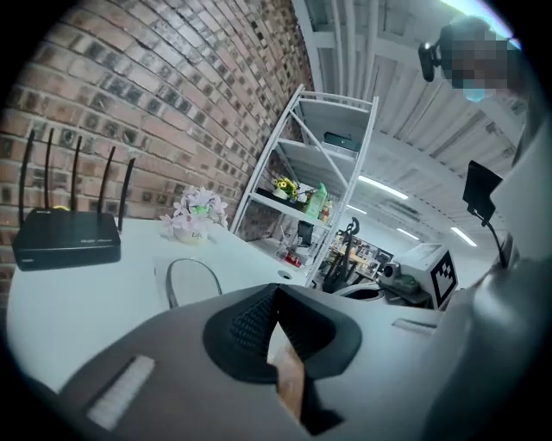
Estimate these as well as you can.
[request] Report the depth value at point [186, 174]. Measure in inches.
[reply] About 18.6 in.
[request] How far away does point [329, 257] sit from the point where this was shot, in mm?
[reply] Close to 2878 mm.
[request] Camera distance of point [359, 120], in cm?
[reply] Around 71.6 cm.
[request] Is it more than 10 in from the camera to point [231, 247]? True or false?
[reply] True.
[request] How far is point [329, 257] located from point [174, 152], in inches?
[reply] approx 126.0 in
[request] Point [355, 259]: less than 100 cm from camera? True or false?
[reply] False.
